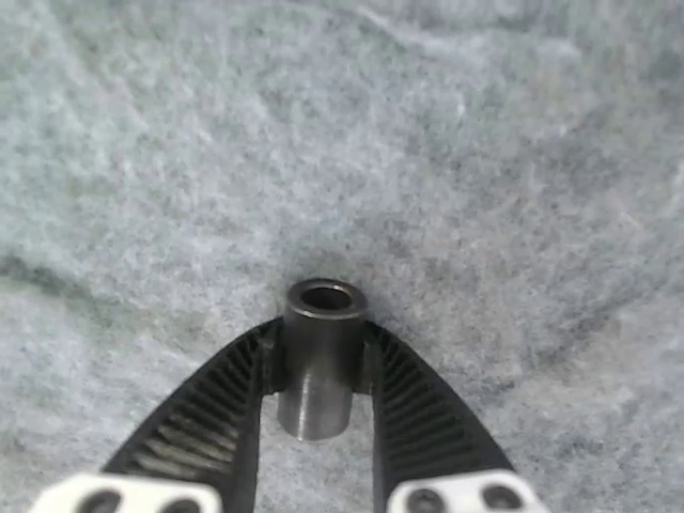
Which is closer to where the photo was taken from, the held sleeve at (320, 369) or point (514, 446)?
The held sleeve at (320, 369) is closer to the camera.
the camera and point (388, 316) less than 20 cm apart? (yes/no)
Yes
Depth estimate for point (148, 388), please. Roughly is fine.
12 cm, roughly.
